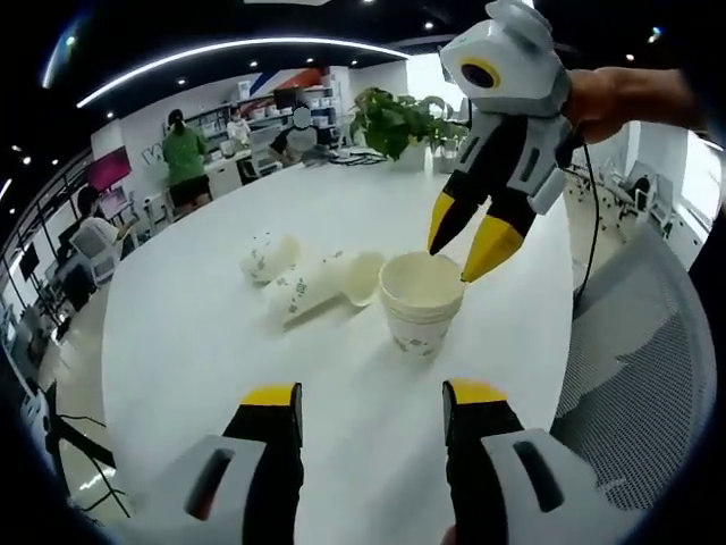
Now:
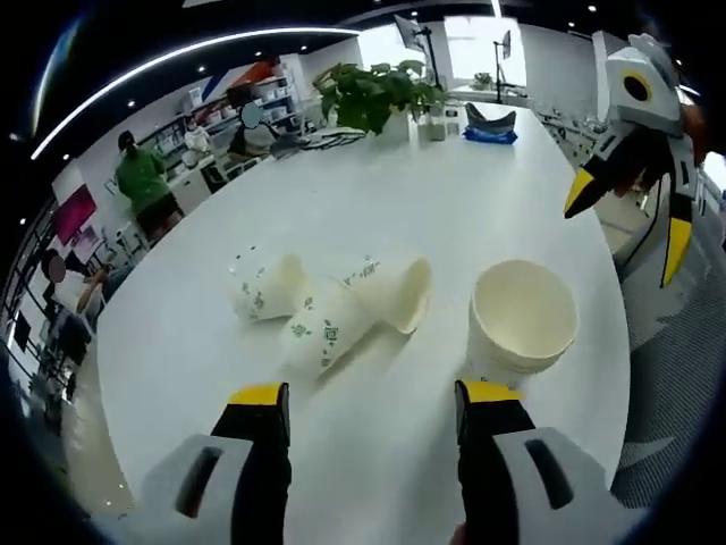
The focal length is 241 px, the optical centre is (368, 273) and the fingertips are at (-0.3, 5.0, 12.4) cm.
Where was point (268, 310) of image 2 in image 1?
[265, 272]
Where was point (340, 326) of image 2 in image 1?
[309, 286]
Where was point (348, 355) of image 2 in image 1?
[313, 312]
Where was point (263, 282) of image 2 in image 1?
[268, 250]
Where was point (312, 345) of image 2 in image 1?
[286, 295]
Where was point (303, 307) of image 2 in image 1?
[288, 268]
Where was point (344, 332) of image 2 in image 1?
[311, 292]
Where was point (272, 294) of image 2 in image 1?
[271, 261]
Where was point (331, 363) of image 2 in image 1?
[298, 313]
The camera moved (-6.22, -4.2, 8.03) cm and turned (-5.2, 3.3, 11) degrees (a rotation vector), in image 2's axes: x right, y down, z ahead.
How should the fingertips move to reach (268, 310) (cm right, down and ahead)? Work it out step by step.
Same point in image 1: (265, 272)
Lens distortion: small
With the camera's turn undone = (265, 272) rotated by (5.2, -3.3, -11) degrees = (248, 271)
Shift in y = 271 - 310 = -39 px
Pixels from centre = 271 - 273 = -2 px
Depth = (focal length · move down - pixels from centre · move ahead) / shift = (241 · (-4.2) - (-2) · 8.03) / (-39) = (-1012.2 - (-16.06)) / (-39) = -996.14 / (-39) = 25.5 cm
Right of the camera ≈ -11.5 cm
Down from the camera ≈ 4.2 cm
From the fingertips = (right, down, depth) - fingertips = (-11.5, 4.2, 25.5) - (-0.3, 5.0, 12.4) = (-11.2, -0.8, 13.1) cm
Between the fingers? no
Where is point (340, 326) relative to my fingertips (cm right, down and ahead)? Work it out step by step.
Same point in image 1: (309, 286)
Lens distortion: small
With the camera's turn undone = (309, 286) rotated by (5.2, -3.3, -11) degrees = (296, 277)
Shift in y = 277 - 326 = -49 px
Pixels from centre = 277 - 273 = 4 px
Depth = (focal length · move down - pixels from centre · move ahead) / shift = (241 · (-4.2) - 4 · 8.03) / (-49) = (-1012.2 - 32.12) / (-49) = -1044.32 / (-49) = 21.3 cm
Right of the camera ≈ -2.6 cm
Down from the camera ≈ 4.8 cm
From the fingertips = (right, down, depth) - fingertips = (-2.6, 4.8, 21.3) - (-0.3, 5.0, 12.4) = (-2.3, -0.2, 8.9) cm
Between the fingers? no
